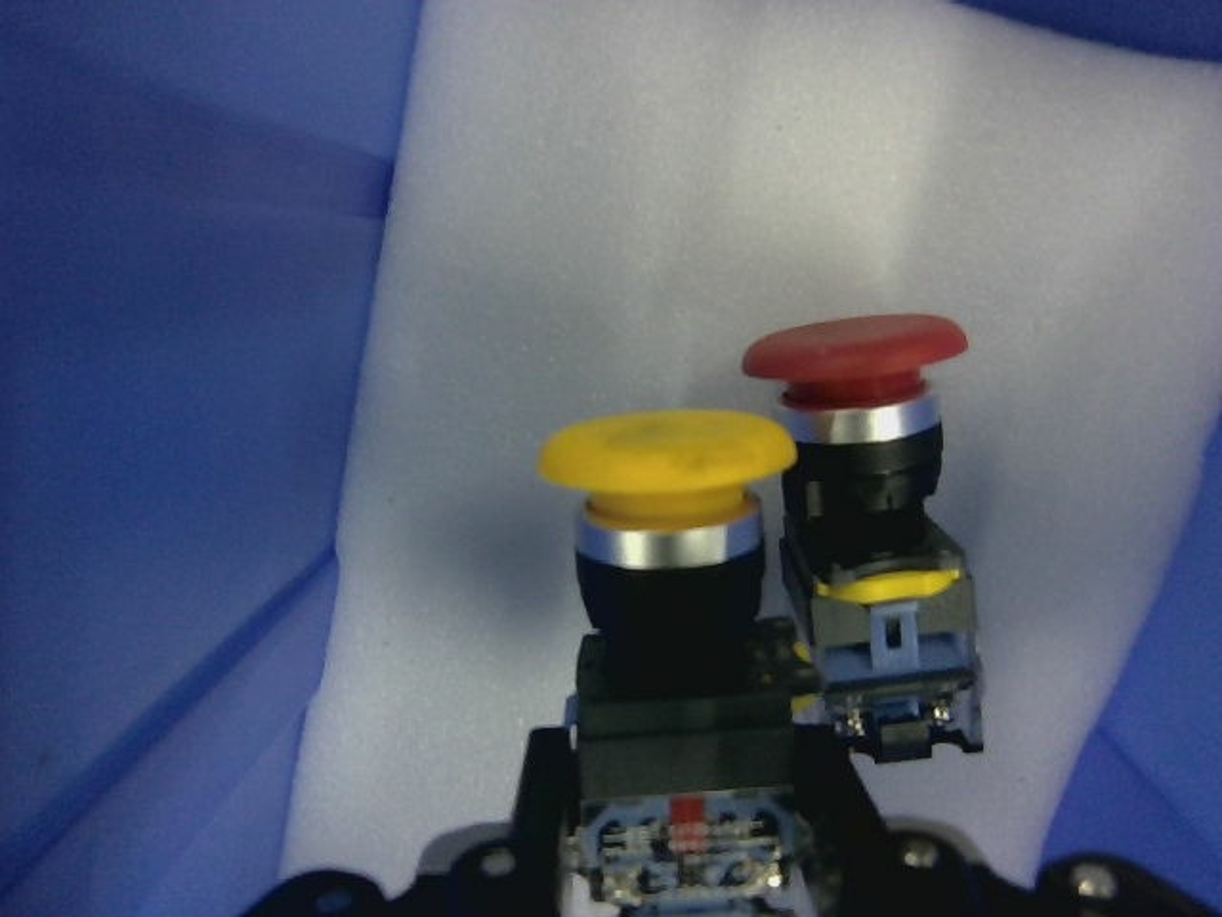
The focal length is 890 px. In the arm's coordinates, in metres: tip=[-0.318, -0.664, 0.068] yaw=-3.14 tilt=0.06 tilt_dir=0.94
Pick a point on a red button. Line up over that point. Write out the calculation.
Red button: at (863, 362)
Where the gripper would land: (680, 778)
Offset right in the picture ≈ 0.031 m
Offset up in the picture ≈ 0.074 m
Picture right, in the arm's axes = (cos(yaw), sin(yaw)) = (cos(-3.14), sin(-3.14)) = (-1.000, -0.002)
Picture up, in the arm's axes = (-sin(yaw), cos(yaw)) = (0.002, -1.000)
Move = offset right × picture right + offset up × picture up = 0.031 × (-1.000, -0.002) + 0.074 × (0.002, -1.000) = (-0.031, -0.074) m
Target = tip + move = (-0.318, -0.664) + (-0.031, -0.074) = (-0.349, -0.738) m
Distance to move = √((-0.031)² + (-0.074)²) = 0.080 m
Lined up before the move (within 0.02 m)? 0.080 ≥ 0.02, so no
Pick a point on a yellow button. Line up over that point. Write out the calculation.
Yellow button: at (659, 469)
Where the gripper would land: (680, 778)
Offset right in the picture ≈ -0.003 m
Offset up in the picture ≈ 0.060 m
Picture right, in the arm's axes = (cos(yaw), sin(yaw)) = (cos(-3.14), sin(-3.14)) = (-1.000, -0.002)
Picture up, in the arm's axes = (-sin(yaw), cos(yaw)) = (0.002, -1.000)
Move = offset right × picture right + offset up × picture up = -0.003 × (-1.000, -0.002) + 0.060 × (0.002, -1.000) = (0.003, -0.060) m
Target = tip + move = (-0.318, -0.664) + (0.003, -0.060) = (-0.315, -0.724) m
Distance to move = √(0.003² + (-0.060)²) = 0.060 m
Lined up before the move (within 0.02 m)? 0.060 ≥ 0.02, so no
